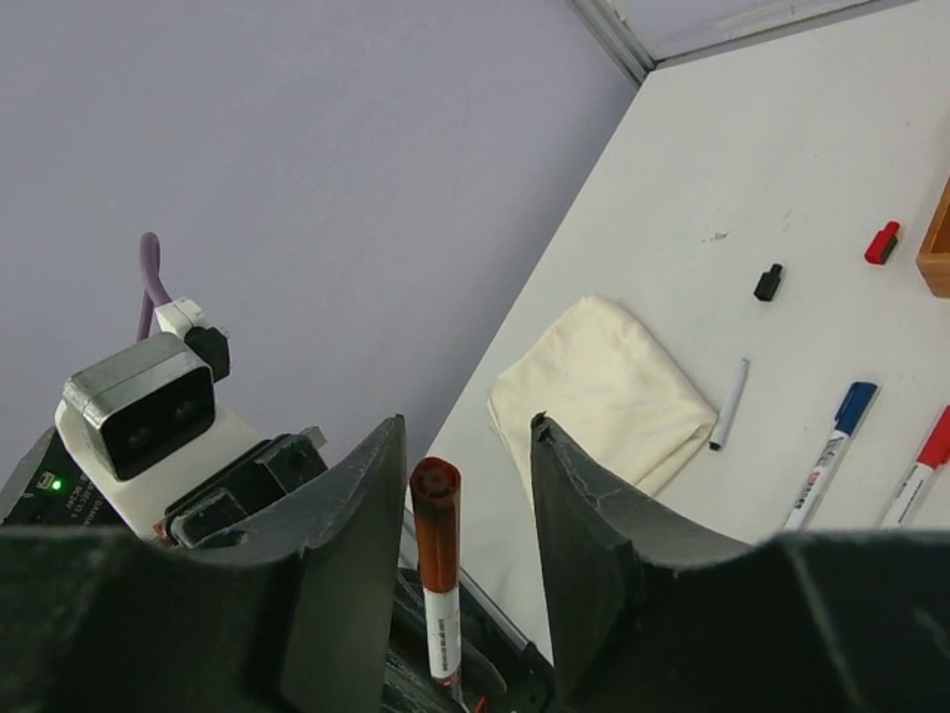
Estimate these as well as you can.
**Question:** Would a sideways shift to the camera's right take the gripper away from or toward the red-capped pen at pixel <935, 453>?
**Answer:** toward

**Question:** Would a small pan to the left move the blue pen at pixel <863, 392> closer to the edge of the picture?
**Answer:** yes

